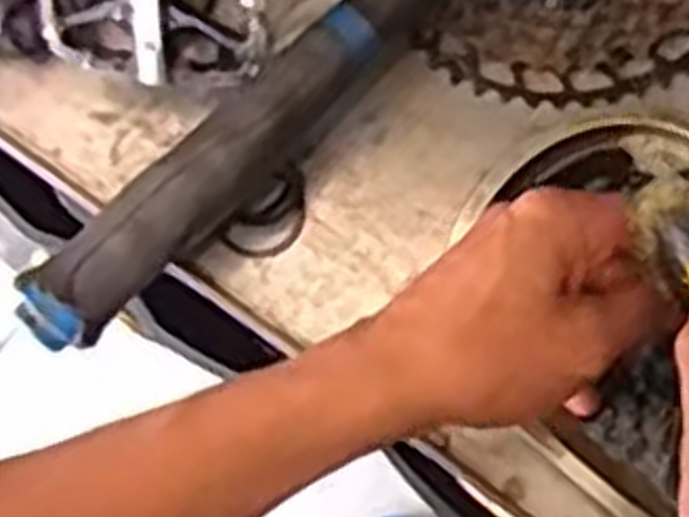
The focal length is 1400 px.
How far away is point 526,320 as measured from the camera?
46.0 cm

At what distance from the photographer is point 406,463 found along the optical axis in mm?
836

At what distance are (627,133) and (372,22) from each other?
0.396 ft

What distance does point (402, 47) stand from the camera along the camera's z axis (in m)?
0.65

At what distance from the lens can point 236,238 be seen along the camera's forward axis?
637 mm

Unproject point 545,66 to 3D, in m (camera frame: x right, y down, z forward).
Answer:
(0.092, -0.088, 0.635)

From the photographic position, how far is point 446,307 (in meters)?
0.47

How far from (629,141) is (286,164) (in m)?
0.15

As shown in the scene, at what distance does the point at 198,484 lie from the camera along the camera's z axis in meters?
0.45

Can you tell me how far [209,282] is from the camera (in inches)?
25.24

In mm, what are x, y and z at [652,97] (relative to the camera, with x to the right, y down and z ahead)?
(140, -73, 623)

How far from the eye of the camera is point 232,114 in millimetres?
611

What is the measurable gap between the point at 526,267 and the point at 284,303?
0.18 m

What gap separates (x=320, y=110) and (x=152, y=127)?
8.8 centimetres

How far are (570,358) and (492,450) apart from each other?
0.469 ft

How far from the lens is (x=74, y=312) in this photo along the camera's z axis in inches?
23.84

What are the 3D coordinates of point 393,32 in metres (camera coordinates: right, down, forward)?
(0.023, -0.100, 0.623)

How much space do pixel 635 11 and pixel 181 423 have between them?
29.5 cm
